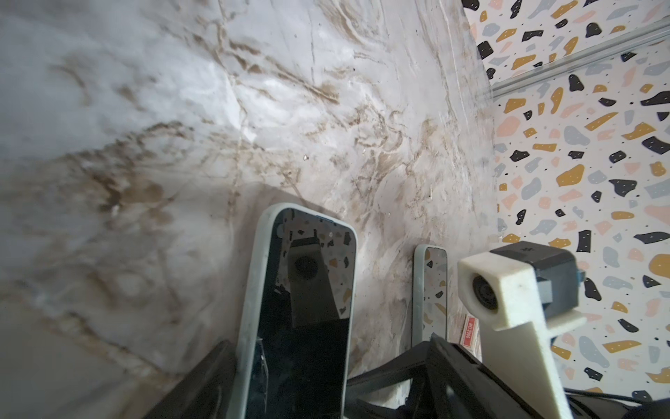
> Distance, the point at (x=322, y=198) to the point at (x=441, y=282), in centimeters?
That's roughly 19 centimeters.
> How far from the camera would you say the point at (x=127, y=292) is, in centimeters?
The camera is 8 centimeters from the point at (x=127, y=292).
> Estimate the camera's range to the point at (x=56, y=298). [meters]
The camera is 0.07 meters from the point at (x=56, y=298).
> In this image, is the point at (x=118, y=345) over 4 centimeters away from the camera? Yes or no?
yes
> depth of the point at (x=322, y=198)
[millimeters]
It's about 151 millimeters away.
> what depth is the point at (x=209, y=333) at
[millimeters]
Roughly 98 millimeters from the viewpoint.
